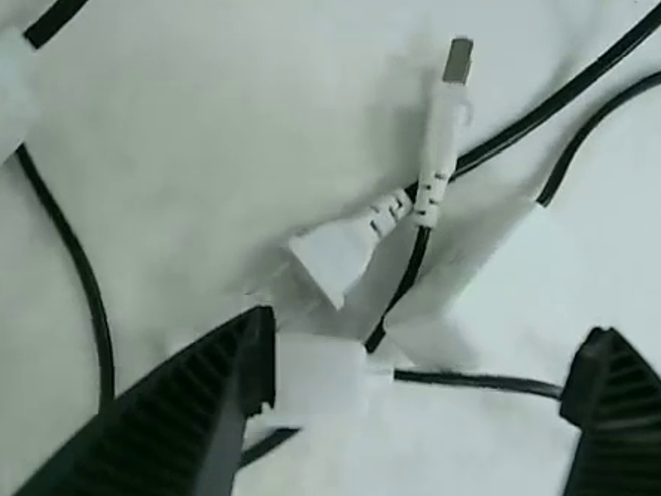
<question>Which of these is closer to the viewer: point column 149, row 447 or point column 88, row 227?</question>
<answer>Point column 149, row 447.</answer>
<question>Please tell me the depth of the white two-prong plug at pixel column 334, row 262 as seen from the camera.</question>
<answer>18 centimetres.</answer>
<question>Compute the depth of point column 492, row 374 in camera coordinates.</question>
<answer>19 centimetres.</answer>
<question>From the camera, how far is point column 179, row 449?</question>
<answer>9 centimetres.</answer>
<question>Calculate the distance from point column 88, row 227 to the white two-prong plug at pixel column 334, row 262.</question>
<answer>7 centimetres.</answer>
